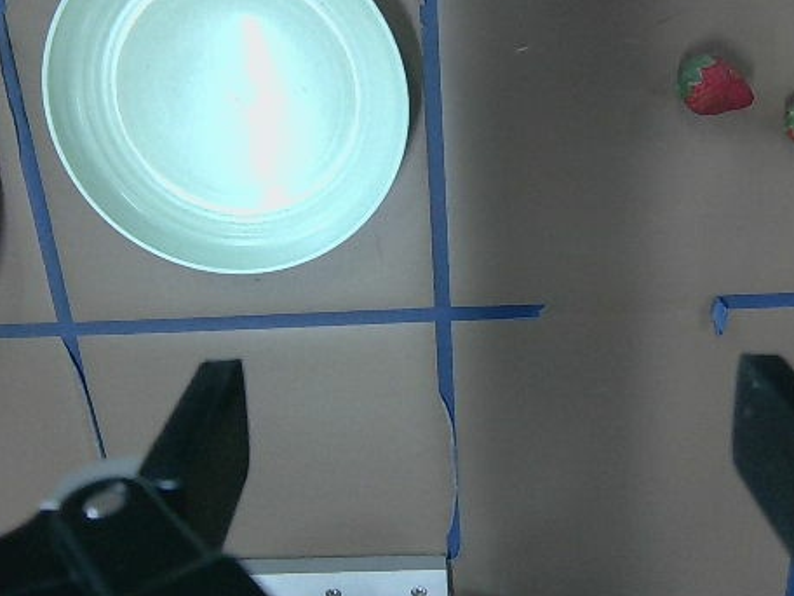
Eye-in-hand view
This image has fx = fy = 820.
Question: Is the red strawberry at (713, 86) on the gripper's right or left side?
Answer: right

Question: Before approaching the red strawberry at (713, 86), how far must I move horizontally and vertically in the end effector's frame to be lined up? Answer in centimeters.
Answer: right by 13.0 centimeters / up by 3.0 centimeters

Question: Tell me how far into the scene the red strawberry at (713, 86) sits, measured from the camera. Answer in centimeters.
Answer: about 42.7 centimeters

